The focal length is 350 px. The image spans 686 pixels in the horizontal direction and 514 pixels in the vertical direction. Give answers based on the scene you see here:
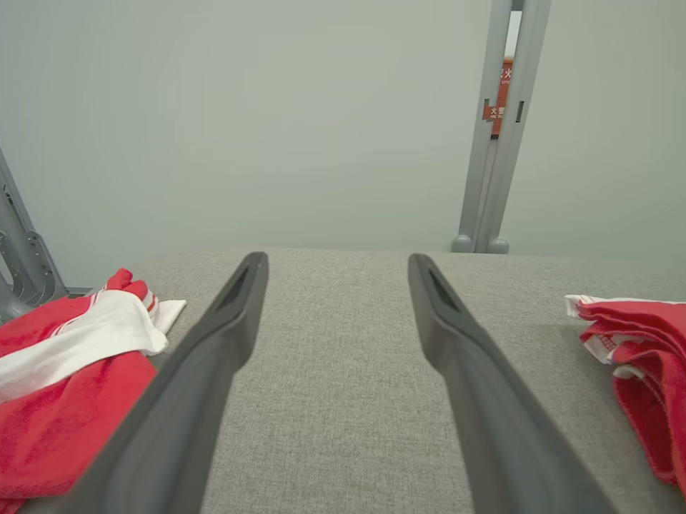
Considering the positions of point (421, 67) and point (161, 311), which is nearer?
point (161, 311)

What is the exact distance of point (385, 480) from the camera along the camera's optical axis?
193 millimetres

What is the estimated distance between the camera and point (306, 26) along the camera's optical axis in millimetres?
547

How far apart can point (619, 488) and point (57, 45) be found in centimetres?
91.5

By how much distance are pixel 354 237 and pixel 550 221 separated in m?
0.38

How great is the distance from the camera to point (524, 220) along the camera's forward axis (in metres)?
0.68

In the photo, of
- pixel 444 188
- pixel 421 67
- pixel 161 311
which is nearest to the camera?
pixel 161 311

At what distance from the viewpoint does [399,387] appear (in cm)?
24.3

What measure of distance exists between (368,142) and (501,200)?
0.28 metres

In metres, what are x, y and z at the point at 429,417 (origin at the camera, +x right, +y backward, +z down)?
(0.055, -0.224, 0.101)

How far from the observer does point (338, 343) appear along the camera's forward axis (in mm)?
279

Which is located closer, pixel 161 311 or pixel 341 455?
pixel 341 455

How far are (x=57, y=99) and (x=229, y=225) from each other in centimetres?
40.3

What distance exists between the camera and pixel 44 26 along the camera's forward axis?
0.56 metres

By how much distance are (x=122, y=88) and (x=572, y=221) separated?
0.88 meters

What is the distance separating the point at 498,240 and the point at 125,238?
0.81 meters

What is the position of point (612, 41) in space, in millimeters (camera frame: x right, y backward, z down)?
(413, -521, -330)

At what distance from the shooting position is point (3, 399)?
193 millimetres

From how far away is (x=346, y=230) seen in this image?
73.0 centimetres

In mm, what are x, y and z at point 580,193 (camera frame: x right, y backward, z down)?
(435, -645, -116)

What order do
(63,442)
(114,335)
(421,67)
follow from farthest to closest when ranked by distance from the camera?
1. (421,67)
2. (114,335)
3. (63,442)

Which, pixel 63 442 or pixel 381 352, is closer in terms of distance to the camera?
pixel 63 442

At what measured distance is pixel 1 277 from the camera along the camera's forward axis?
28.13 inches
